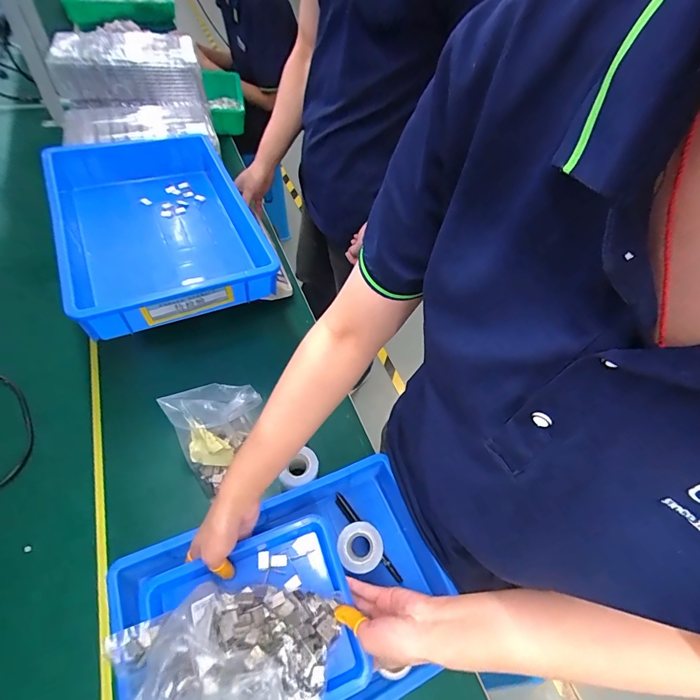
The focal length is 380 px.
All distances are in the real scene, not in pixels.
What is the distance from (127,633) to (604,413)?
48.4 cm

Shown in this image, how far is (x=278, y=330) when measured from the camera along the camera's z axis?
794 millimetres

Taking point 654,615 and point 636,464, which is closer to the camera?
point 636,464

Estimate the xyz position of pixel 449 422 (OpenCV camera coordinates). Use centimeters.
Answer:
(8.2, 6.0, 31.6)

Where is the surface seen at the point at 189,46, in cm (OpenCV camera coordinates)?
(-43.2, -81.6, 103.2)

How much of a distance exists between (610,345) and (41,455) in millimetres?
748

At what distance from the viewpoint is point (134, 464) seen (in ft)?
1.964

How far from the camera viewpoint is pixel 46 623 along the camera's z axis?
1.557 feet

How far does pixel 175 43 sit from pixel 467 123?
1105mm

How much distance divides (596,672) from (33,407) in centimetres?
79.3

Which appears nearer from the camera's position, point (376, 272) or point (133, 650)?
point (376, 272)

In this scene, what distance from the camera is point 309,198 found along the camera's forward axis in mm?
861

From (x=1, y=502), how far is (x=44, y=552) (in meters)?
0.101

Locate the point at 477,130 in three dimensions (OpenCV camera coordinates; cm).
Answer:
(6.8, -11.7, 20.5)

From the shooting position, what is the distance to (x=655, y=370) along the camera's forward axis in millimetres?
153

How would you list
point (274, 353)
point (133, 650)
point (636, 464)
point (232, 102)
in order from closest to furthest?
1. point (636, 464)
2. point (133, 650)
3. point (274, 353)
4. point (232, 102)

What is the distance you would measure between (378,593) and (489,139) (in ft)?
1.435

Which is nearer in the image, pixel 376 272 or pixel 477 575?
pixel 376 272

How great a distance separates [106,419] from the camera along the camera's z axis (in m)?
0.605

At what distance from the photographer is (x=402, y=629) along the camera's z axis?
0.360m

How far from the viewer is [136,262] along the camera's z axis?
26.41 inches

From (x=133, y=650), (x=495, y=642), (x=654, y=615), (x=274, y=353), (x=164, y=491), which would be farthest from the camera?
(x=274, y=353)

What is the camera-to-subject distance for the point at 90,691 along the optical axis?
18.28 inches
